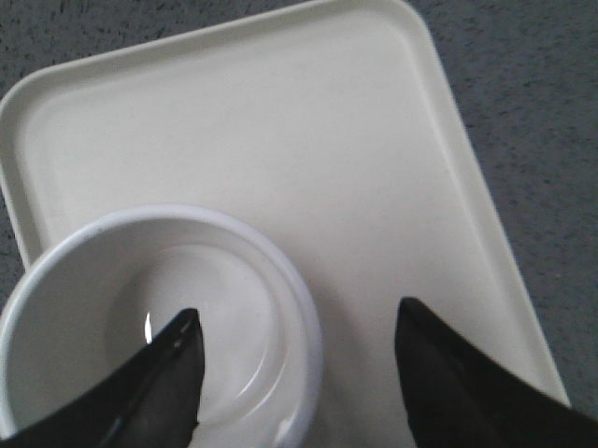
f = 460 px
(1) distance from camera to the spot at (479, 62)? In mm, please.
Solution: about 263 mm
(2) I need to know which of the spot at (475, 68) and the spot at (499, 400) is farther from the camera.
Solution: the spot at (475, 68)
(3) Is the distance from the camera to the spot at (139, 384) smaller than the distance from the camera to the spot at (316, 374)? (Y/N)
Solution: Y
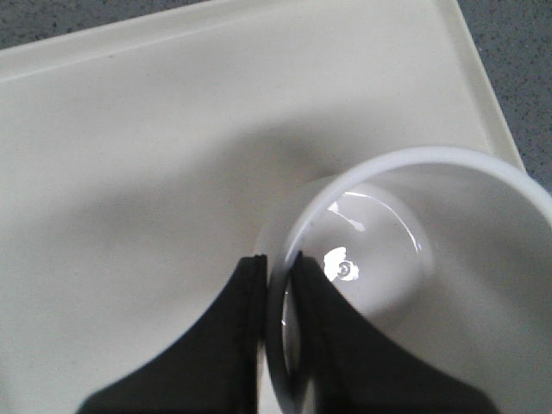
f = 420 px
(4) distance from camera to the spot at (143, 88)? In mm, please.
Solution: about 212 mm
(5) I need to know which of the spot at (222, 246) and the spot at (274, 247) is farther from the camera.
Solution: the spot at (222, 246)
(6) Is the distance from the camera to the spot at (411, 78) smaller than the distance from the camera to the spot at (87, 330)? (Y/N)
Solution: N
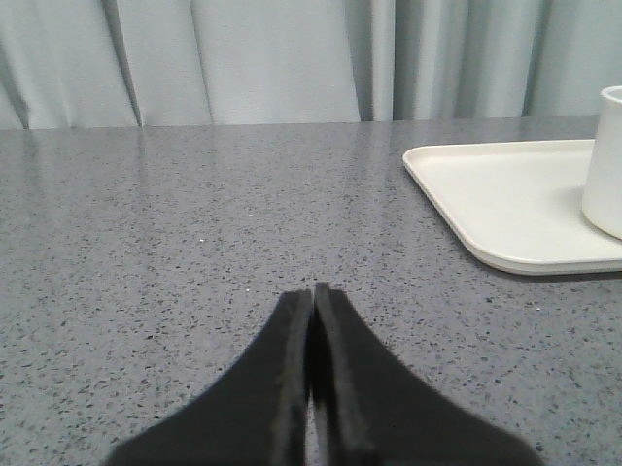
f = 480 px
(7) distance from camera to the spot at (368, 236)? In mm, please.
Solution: about 325 mm
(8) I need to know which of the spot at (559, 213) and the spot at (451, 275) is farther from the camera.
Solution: the spot at (559, 213)
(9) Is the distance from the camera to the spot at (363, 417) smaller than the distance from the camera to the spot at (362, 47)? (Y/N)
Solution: Y
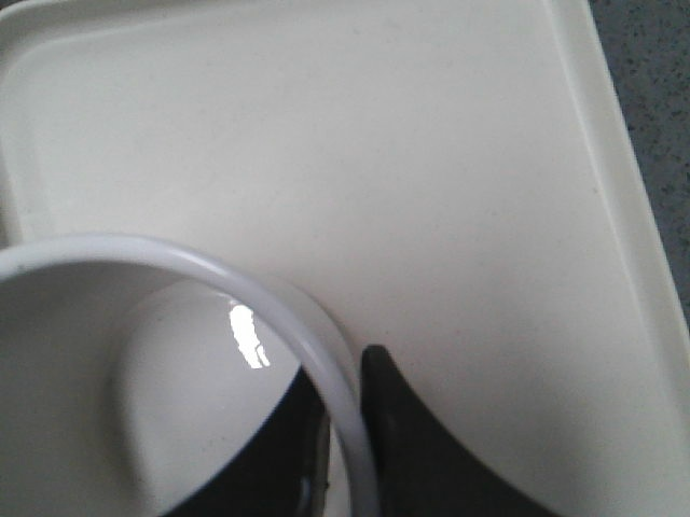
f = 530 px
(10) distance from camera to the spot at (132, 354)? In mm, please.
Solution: about 169 mm
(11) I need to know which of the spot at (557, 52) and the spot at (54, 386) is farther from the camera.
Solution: the spot at (557, 52)
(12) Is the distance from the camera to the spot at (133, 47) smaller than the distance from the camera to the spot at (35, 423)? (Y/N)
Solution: N
